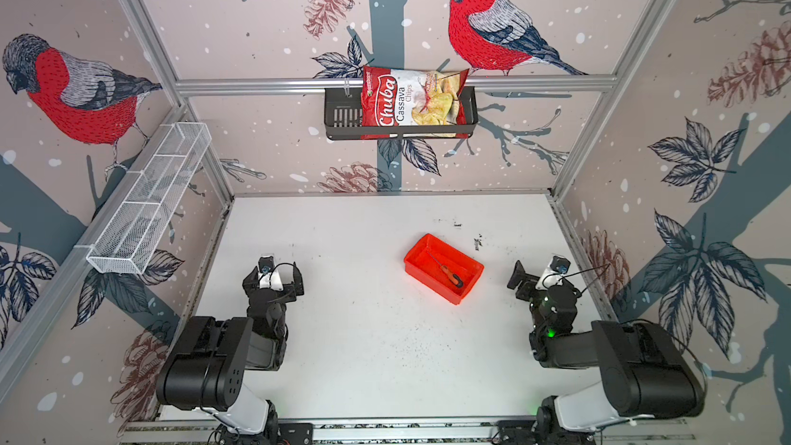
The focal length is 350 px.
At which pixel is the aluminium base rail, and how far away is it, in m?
(357, 444), 0.759 m
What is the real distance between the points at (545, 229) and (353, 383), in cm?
77.6
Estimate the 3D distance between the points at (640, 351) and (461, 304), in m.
0.468
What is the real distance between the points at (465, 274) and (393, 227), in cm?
27.2
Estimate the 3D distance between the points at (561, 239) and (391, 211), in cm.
55.9
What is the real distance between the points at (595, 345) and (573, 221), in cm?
78.6
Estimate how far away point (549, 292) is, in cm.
71.9
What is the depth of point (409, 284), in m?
1.005
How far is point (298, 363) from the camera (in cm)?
88.3
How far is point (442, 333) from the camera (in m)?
0.909
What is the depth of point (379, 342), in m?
0.902
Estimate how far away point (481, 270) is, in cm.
96.7
